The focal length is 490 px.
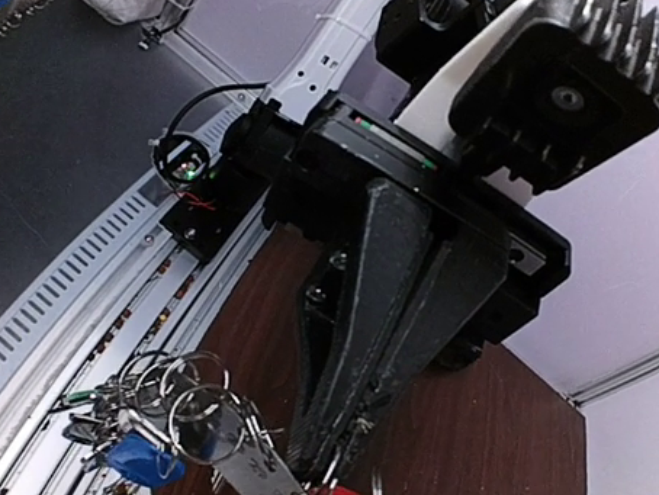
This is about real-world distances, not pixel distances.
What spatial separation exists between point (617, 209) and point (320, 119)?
67.2 cm

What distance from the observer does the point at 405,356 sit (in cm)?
11.9

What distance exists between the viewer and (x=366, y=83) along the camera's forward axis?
2.069ft

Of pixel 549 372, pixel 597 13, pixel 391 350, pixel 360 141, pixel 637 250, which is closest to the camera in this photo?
pixel 597 13

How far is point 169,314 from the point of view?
1.498ft

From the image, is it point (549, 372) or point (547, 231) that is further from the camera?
point (549, 372)

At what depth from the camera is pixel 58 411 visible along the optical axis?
1.125 feet

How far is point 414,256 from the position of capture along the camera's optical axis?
129mm

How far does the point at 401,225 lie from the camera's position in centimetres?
13.0

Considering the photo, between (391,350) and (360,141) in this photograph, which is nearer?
(391,350)

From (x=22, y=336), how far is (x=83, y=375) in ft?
0.204

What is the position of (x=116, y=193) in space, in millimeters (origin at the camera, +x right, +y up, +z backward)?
(-223, 57, -484)

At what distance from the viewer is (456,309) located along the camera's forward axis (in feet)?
0.413

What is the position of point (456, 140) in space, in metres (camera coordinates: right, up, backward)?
(0.040, 0.034, -0.150)

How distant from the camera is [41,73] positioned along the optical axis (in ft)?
1.612

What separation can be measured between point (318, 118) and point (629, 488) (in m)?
0.846

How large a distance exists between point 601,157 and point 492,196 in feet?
0.173

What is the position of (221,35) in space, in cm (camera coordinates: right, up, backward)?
(-16.6, 31.6, -68.2)

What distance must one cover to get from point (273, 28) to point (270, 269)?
34.9cm

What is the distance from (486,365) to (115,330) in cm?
54.8

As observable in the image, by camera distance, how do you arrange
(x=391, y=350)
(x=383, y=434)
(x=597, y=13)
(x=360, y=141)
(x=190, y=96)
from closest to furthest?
1. (x=597, y=13)
2. (x=391, y=350)
3. (x=360, y=141)
4. (x=383, y=434)
5. (x=190, y=96)

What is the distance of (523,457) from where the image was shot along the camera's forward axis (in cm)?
65.8
